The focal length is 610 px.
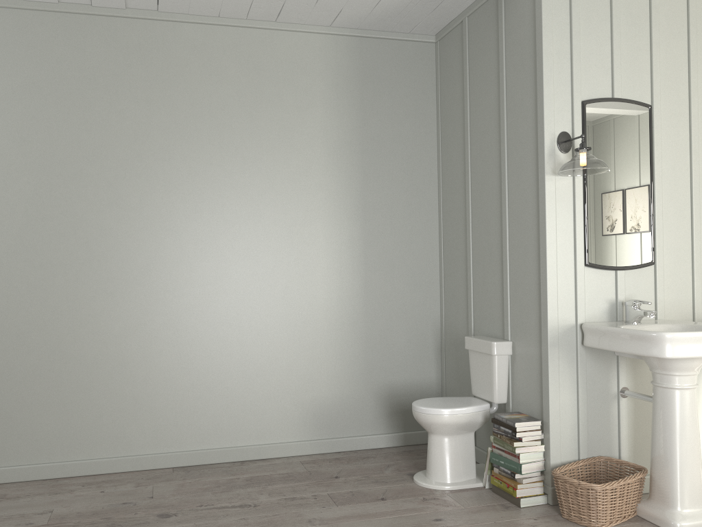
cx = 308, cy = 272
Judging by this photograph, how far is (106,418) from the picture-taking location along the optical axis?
11.9 feet

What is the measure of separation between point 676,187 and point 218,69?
8.88ft

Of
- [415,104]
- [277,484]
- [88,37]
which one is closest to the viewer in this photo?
[277,484]

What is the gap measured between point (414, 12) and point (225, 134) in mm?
1393

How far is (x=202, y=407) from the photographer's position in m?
3.76

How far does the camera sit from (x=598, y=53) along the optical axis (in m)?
3.10

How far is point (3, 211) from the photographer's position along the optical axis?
3.49m

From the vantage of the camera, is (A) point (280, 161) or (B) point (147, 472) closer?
(B) point (147, 472)

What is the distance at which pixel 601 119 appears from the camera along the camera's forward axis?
3.08 m

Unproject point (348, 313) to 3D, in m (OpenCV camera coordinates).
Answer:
(0.26, 0.27, 3.99)

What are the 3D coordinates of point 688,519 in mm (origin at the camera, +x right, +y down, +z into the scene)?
(1676, 1085, 2675)

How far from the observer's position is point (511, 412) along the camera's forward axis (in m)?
3.34

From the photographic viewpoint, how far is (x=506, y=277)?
3357mm

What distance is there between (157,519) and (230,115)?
2361 millimetres

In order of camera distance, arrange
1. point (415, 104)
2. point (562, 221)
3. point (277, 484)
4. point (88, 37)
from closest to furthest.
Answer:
point (562, 221) < point (277, 484) < point (88, 37) < point (415, 104)

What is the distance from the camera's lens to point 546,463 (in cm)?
304

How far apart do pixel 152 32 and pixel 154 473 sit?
2657 millimetres

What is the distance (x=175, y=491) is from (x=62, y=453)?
0.78 meters

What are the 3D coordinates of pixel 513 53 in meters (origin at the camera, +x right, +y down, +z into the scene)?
(1.11, -1.18, 3.27)

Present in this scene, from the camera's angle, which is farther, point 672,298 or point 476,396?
point 476,396

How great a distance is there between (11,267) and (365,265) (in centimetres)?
215

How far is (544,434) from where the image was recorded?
305 cm

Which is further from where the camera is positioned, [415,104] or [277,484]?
[415,104]
